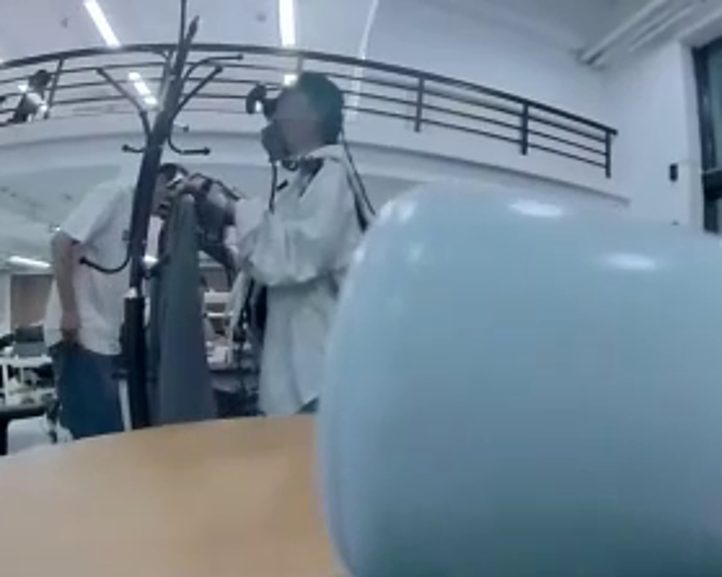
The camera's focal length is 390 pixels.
[request] If I'm looking through this camera, how far away is the surface at <469, 32>? Use m. Round it. Tell me briefly.
[reply] The depth is 4.1 metres.
[request] Can you tell how far the surface at <671, 63> is from the camera? Use m. Round it. Tell me briefly.
[reply] I'd say 3.2 metres.
[request] Quick one: depth of the surface at <609, 153>? Use m. Round it. Tell me briefly.
[reply] Looks like 4.1 metres.
[request] If you stretched a string from the surface at <407, 109> straight to the surface at <322, 249>, how long would it be? Use m. Round it. Tell me briefly.
[reply] 3.4 metres
[request] Of the surface at <700, 301> and the surface at <322, 249>, which has the smaller depth? Tell me briefly.
[reply] Should be the surface at <700, 301>.
[request] Taking 0.48 metres as the threshold, is the surface at <197, 360> beyond it from the camera?
[reply] Yes.
[request] how far is the surface at <469, 32> from the surface at <671, 63> in real life
Use m. Round it. Tell me briefly.
[reply] Roughly 2.3 metres in a straight line.
